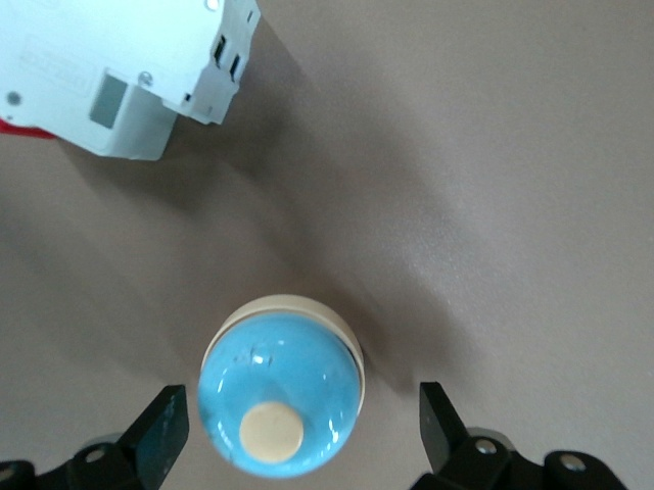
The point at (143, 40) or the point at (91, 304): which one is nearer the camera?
point at (143, 40)
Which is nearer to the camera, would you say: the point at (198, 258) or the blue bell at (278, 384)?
blue bell at (278, 384)
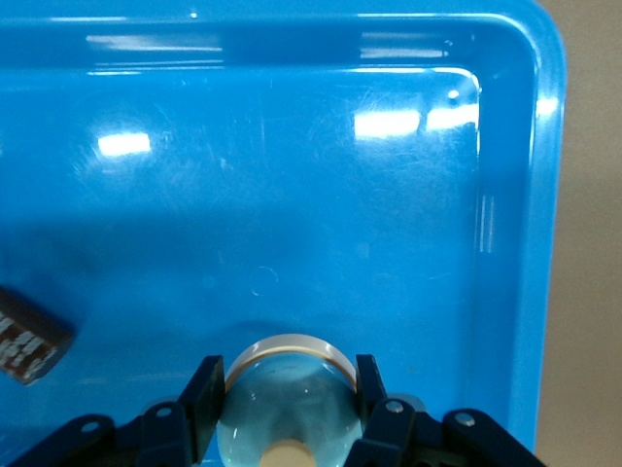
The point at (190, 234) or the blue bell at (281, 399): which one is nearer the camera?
blue bell at (281, 399)
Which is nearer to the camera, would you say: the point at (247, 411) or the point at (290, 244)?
point at (247, 411)
